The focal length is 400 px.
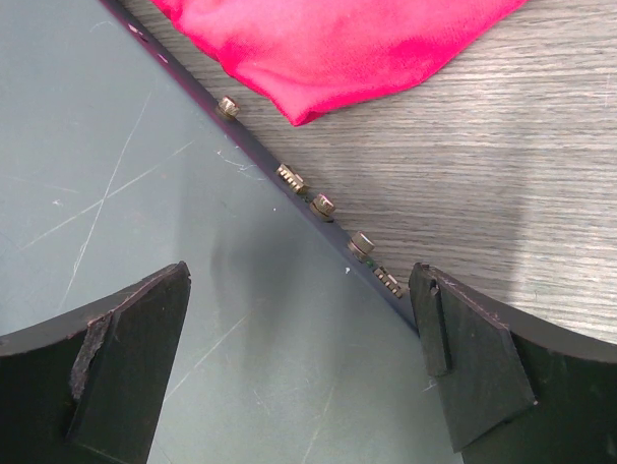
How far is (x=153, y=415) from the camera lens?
11.8cm

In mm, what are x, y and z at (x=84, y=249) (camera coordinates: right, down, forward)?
(-108, 9, 190)

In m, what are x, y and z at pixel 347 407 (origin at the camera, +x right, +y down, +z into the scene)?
(0.015, 0.067, 0.153)

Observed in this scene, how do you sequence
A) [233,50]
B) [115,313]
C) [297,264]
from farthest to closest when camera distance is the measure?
1. [233,50]
2. [297,264]
3. [115,313]

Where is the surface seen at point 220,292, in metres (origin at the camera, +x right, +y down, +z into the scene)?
(-0.037, 0.025, 0.168)

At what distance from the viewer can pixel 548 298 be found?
16.2cm

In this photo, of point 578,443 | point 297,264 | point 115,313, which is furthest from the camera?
point 297,264

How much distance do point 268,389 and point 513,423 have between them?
105 mm

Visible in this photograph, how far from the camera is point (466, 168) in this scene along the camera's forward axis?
6.75 inches

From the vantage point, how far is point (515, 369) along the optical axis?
0.253 ft

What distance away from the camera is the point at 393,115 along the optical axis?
18.1 cm

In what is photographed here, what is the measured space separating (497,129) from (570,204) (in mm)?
41

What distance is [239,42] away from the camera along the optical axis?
18.5cm

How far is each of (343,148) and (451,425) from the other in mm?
126

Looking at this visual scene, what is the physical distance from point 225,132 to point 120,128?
5.5 cm

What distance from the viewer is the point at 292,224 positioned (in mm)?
155

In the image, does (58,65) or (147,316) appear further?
(58,65)

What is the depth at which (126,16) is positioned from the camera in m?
0.204

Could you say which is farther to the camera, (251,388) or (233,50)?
(233,50)

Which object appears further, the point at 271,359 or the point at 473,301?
the point at 271,359

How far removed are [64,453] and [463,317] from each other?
0.094 meters

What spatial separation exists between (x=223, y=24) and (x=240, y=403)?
170mm

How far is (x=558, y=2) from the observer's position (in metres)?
0.157
